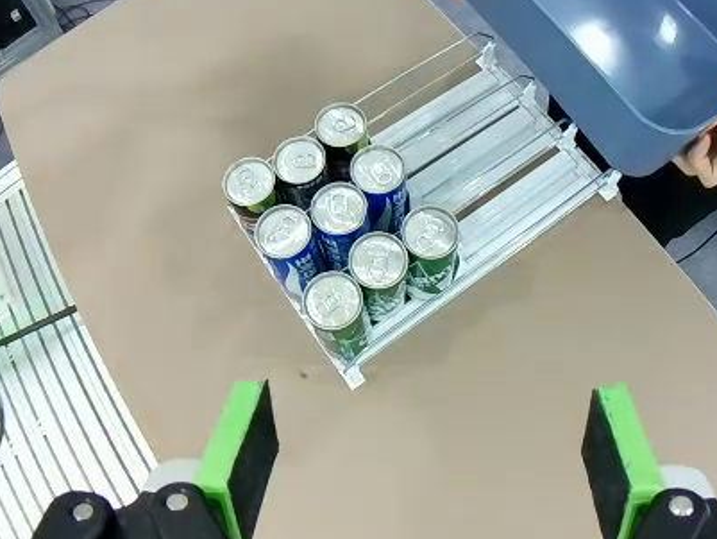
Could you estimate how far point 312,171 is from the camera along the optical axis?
2.006 feet

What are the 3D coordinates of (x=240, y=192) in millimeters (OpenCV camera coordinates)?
(-114, -72, 607)

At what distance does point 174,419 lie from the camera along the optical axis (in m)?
0.667

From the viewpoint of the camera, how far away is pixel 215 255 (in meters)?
0.725

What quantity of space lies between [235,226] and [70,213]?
0.735ft

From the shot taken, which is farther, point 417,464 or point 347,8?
point 347,8

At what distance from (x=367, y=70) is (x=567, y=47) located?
0.386 meters

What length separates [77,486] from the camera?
2.551ft

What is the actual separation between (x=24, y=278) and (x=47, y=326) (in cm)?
9.4

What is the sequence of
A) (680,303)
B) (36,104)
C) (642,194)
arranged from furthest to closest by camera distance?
1. (642,194)
2. (36,104)
3. (680,303)

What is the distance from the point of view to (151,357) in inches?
27.27

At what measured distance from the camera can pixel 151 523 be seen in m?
0.100

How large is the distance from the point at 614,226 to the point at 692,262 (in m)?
1.081

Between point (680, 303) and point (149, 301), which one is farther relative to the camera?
point (149, 301)

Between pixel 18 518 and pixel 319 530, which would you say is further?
pixel 18 518

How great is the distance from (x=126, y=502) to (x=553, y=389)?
550mm

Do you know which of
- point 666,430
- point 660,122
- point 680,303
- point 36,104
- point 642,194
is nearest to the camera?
point 660,122

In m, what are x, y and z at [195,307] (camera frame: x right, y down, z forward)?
(-0.182, 0.043, 0.707)

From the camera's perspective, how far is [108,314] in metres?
0.712

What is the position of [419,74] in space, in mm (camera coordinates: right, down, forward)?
(74, -245, 782)

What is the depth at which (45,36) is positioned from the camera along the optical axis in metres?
1.802

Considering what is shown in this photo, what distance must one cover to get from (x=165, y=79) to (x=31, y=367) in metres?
0.444

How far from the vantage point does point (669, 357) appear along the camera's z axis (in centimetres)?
64.3
